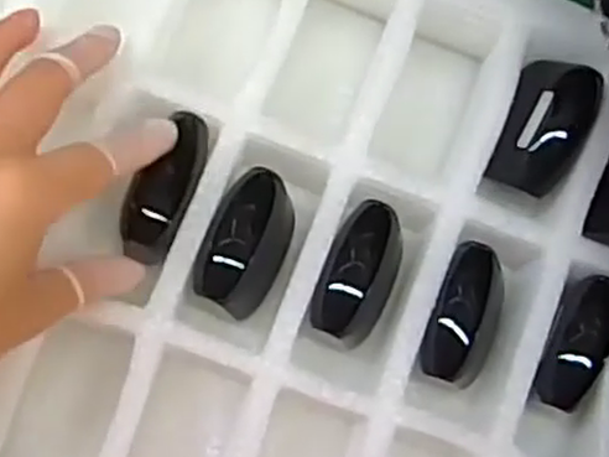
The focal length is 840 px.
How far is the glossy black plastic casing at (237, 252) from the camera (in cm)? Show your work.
Endpoints: (277, 173), (217, 305)
True size ~ 6.2 cm
Apparent size = sqrt((277 - 217)**2 + (305 - 173)**2) = 145 px
Distance from the camera = focal length * true size / apparent size = 840 * 6.2 / 145 = 35.9 cm
